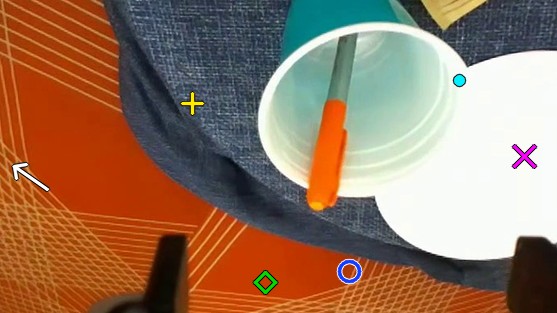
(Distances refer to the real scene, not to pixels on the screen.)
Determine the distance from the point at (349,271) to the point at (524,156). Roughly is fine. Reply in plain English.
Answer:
~19 inches
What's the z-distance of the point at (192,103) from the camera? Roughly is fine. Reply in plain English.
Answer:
Close to 16 inches.
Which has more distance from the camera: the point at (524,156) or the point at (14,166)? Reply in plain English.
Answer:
The more distant is the point at (14,166).
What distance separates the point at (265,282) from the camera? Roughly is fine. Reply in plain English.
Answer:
36 inches or so.
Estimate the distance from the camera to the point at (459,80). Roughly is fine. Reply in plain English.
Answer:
The depth is 11 inches.
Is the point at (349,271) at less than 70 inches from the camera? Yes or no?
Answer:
yes
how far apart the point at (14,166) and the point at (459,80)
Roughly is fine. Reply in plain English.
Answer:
My estimate is 25 inches.
